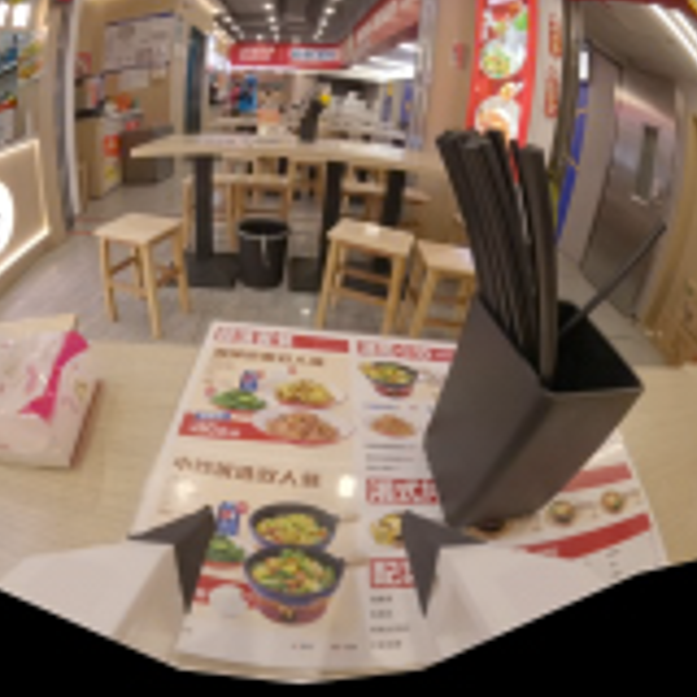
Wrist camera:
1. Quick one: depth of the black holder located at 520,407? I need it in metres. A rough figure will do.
0.16 m
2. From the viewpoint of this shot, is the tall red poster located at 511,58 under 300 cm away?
Yes
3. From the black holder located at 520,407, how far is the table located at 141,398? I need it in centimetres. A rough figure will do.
26 cm
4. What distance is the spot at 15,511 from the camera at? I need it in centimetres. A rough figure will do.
16 cm
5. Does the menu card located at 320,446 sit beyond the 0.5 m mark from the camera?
No
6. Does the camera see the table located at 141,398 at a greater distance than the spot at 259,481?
Yes
